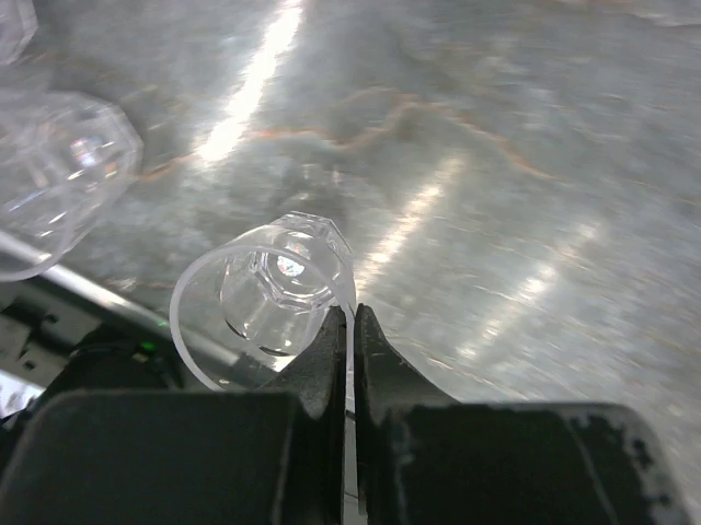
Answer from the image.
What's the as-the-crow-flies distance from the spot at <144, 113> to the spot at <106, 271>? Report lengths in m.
0.090 m
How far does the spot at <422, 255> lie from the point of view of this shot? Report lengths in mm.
228 mm
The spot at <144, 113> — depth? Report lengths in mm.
194 mm
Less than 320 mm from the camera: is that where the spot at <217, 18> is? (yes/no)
Yes
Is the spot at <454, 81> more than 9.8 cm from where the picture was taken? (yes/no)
Yes
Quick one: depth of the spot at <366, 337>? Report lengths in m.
0.114 m
